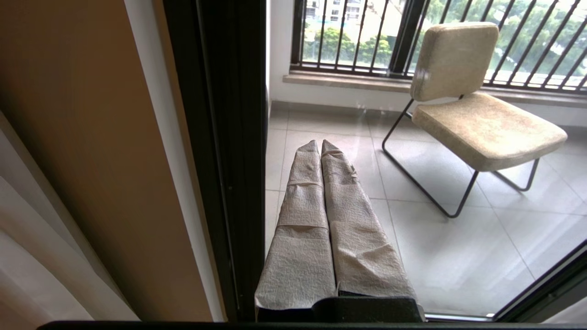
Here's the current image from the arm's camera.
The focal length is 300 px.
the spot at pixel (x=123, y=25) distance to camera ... 0.306 metres
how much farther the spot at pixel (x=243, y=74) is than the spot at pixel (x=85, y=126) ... 0.093 metres
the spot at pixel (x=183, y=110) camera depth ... 0.461 metres
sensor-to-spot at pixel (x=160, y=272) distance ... 0.629 metres
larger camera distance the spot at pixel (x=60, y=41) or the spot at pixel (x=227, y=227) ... the spot at pixel (x=227, y=227)
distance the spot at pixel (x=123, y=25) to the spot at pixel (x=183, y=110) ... 0.165 metres
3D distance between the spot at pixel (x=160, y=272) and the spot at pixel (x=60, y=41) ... 0.468 metres
